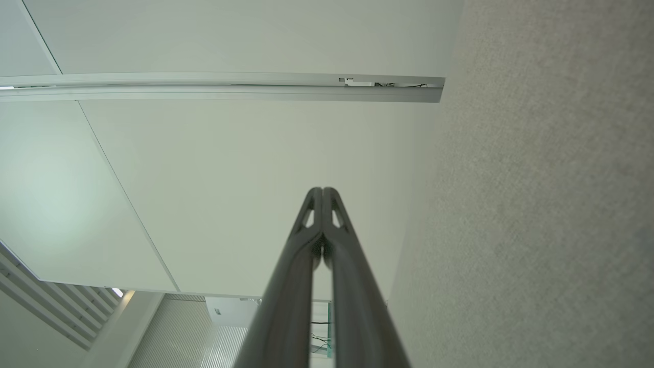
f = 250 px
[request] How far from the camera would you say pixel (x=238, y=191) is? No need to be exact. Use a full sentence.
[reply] Measured from the camera, pixel (x=238, y=191) is 87 cm away.
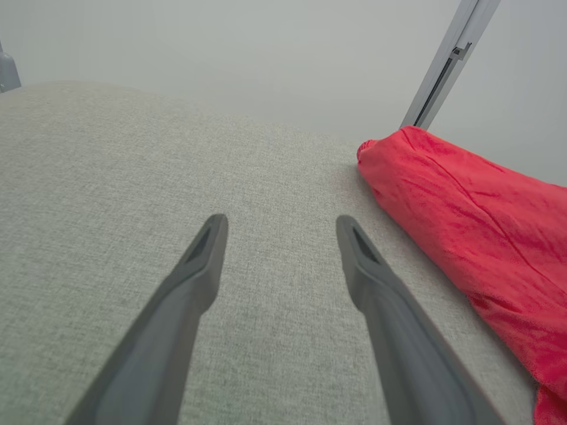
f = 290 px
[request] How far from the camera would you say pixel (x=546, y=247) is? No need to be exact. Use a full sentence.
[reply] Measured from the camera, pixel (x=546, y=247) is 17 cm away.
